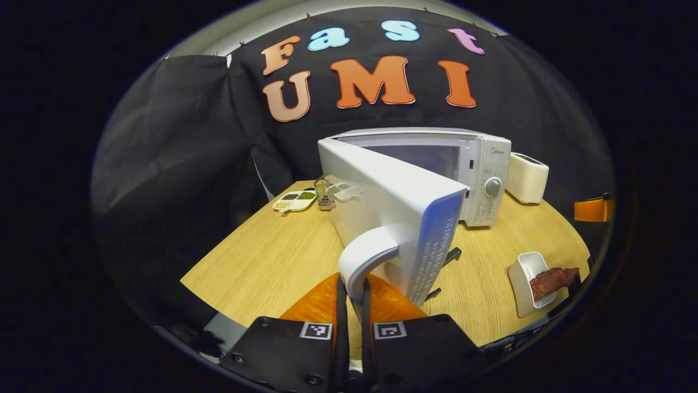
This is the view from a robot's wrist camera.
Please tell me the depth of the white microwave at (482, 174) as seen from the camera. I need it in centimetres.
28.2 centimetres

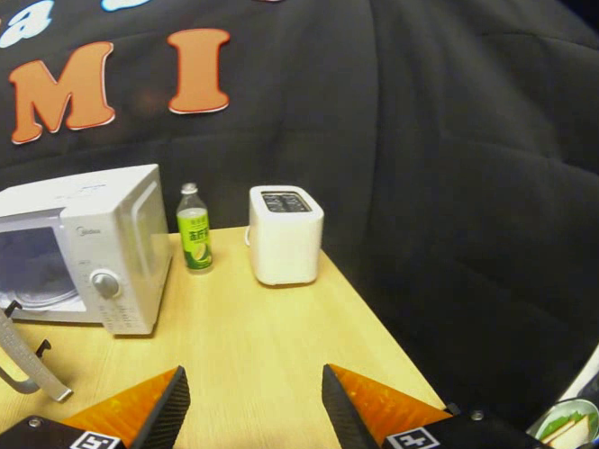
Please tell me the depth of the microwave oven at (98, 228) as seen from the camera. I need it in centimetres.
29.1 centimetres

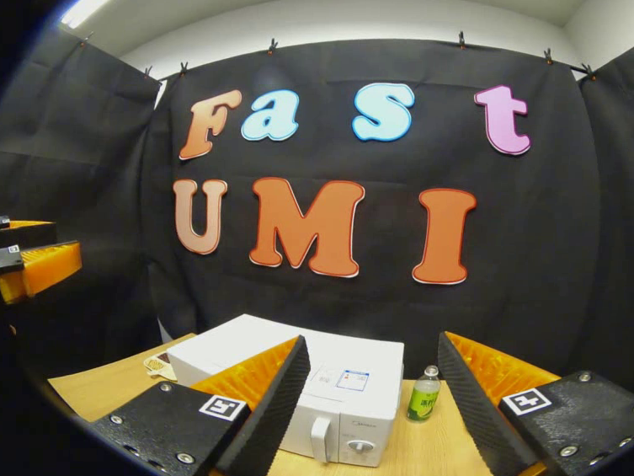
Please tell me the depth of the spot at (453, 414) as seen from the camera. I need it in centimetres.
48.1 centimetres

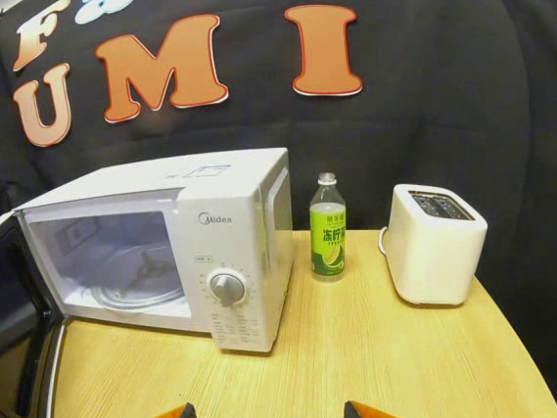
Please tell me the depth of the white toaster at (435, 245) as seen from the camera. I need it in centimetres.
41.4 centimetres

